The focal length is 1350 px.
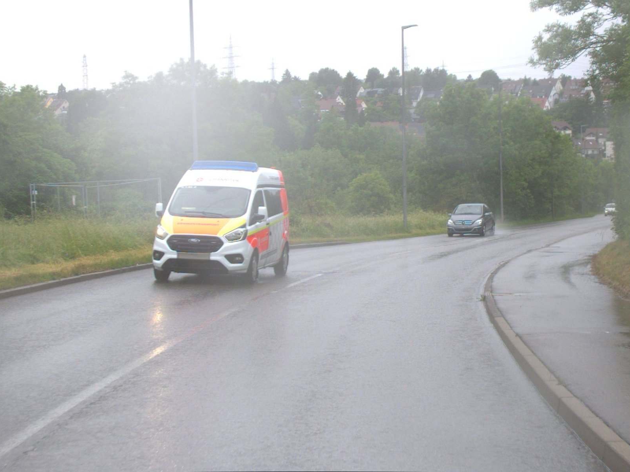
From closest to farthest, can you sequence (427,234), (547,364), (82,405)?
1. (82,405)
2. (547,364)
3. (427,234)

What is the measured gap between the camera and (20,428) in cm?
927

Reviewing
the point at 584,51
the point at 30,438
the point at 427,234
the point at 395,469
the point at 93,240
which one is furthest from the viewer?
the point at 427,234

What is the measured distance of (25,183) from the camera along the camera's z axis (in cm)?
6807

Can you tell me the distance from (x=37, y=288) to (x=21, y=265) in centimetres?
330

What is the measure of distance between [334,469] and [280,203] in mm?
19794

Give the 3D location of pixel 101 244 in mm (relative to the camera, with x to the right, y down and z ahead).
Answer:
(-4800, 195, 30304)

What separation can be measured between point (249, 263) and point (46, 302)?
6383 mm

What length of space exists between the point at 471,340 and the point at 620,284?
10.6 metres

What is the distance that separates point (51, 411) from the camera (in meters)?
10.0

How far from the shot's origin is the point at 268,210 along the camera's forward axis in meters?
26.8

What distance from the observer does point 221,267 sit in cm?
2609

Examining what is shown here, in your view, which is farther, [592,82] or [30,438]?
[592,82]

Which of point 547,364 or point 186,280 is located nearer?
point 547,364

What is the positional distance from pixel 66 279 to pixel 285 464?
52.9 feet

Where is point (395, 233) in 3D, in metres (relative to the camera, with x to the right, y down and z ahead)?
(3.63, -0.12, 61.23)

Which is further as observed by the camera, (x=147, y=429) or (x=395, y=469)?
(x=147, y=429)

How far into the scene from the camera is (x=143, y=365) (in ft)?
42.9

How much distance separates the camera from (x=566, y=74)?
1476 inches

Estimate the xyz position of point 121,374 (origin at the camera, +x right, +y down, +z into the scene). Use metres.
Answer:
(-1.76, 1.25, 12.24)

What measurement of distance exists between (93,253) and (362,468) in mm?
21832

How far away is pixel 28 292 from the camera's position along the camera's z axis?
21.3 m

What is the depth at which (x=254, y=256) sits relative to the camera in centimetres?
2604
